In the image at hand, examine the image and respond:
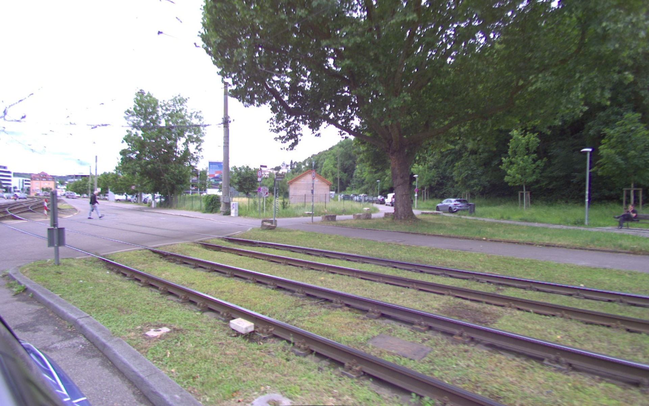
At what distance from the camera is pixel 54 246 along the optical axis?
8.75 metres

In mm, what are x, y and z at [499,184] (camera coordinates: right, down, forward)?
(20401, -1926, 38202)

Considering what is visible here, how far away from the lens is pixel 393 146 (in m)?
18.4

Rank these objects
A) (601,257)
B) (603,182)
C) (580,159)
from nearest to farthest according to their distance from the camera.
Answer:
1. (601,257)
2. (603,182)
3. (580,159)

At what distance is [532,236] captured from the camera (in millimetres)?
11461

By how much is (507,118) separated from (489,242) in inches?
370

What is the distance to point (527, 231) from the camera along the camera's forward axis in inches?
498

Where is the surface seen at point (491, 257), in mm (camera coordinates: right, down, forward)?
(4336, 1367, 8516)

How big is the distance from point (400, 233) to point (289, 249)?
5.58 metres

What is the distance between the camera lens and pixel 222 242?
35.6 ft

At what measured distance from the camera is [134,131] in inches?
1617

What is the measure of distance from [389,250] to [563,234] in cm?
696

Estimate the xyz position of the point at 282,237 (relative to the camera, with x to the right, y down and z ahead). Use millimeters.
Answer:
(-1373, 1282, 12575)

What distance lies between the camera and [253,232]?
1368cm

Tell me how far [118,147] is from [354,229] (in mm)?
35862

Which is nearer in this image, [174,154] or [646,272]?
[646,272]

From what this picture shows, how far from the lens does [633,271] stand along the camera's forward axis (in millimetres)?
6935

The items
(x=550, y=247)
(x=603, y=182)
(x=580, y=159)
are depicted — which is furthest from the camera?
(x=580, y=159)

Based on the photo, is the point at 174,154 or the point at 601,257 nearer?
the point at 601,257

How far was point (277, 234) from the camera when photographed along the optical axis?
517 inches

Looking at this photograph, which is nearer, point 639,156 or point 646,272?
point 646,272

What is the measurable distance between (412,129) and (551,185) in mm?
20214

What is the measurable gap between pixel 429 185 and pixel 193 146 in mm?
32747
